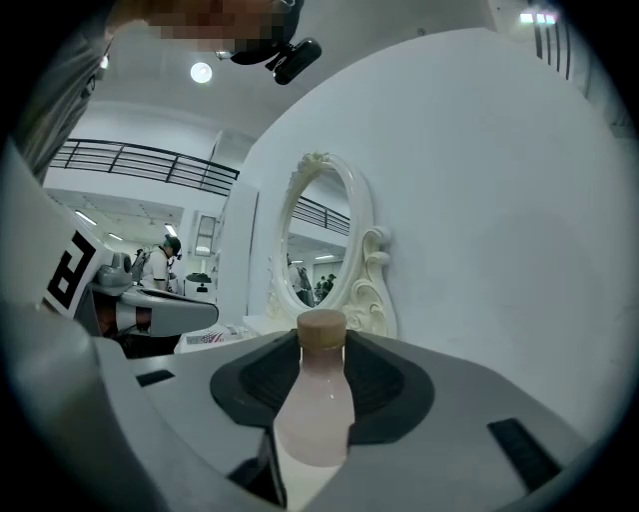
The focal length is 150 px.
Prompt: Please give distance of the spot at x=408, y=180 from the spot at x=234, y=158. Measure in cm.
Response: about 522.0 cm

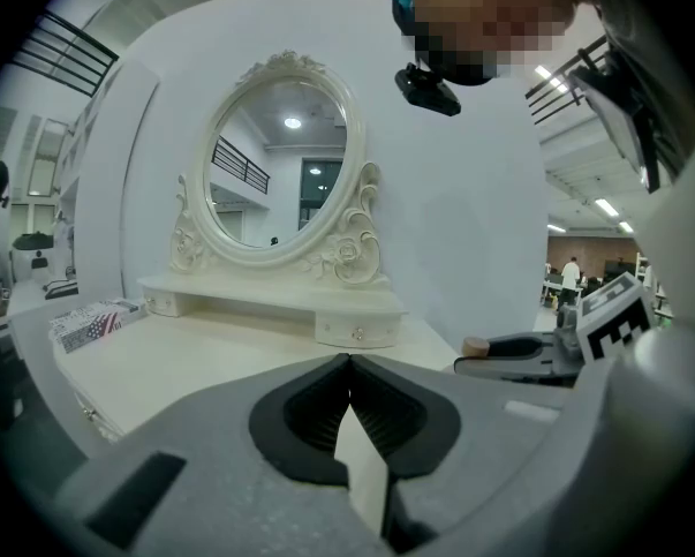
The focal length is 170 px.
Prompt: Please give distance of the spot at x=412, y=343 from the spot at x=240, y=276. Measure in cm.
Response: about 46.8 cm

